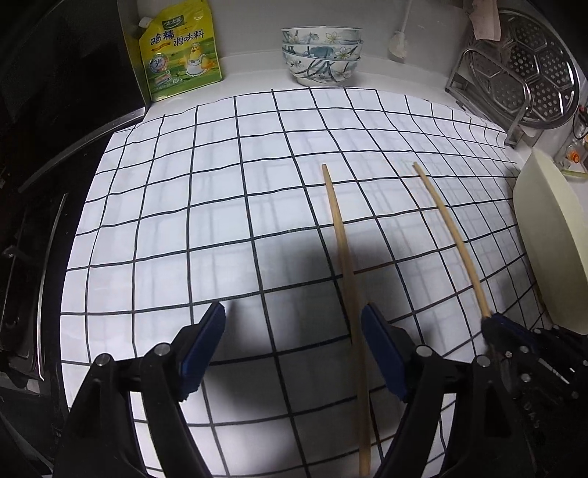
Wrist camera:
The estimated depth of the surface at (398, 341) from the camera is 0.077 meters.
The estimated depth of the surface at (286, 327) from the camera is 0.128 meters.
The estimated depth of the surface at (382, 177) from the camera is 0.187 meters.
